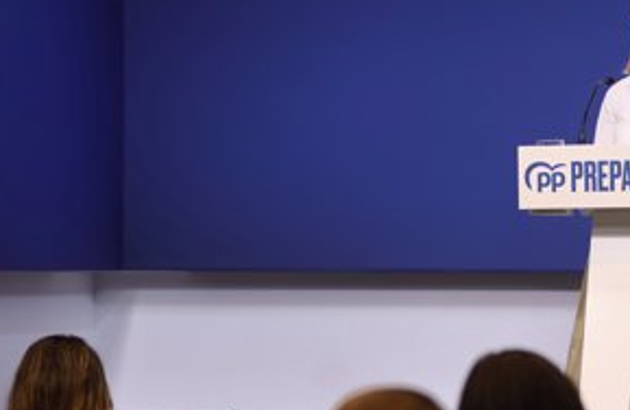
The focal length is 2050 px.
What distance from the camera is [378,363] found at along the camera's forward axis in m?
8.93

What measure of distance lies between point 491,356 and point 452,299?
5.96 metres

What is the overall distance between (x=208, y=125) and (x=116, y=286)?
0.99 metres

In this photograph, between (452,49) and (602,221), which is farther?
(452,49)

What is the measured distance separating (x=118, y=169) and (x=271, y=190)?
72cm

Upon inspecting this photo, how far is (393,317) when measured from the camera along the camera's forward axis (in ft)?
29.2

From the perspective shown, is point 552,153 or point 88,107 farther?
point 88,107

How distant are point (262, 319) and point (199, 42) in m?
1.26

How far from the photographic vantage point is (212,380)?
9156 millimetres

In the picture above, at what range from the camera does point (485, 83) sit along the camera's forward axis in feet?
27.8

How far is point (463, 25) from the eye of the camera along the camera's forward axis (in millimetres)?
8532

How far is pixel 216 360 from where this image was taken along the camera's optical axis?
9.17 metres

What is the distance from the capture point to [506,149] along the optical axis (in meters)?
8.44

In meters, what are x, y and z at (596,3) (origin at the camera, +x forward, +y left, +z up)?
(8.35, -1.15, 0.82)

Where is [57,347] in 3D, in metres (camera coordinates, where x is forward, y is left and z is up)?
(5.06, 0.63, -0.35)

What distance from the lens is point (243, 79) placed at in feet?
28.9

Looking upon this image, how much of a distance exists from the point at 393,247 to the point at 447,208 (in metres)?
0.28

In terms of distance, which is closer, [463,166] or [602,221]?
[602,221]

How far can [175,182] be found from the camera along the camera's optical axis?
892 centimetres

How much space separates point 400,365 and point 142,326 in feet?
4.03

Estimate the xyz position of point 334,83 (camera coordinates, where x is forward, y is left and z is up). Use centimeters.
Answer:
(869, -8, 51)
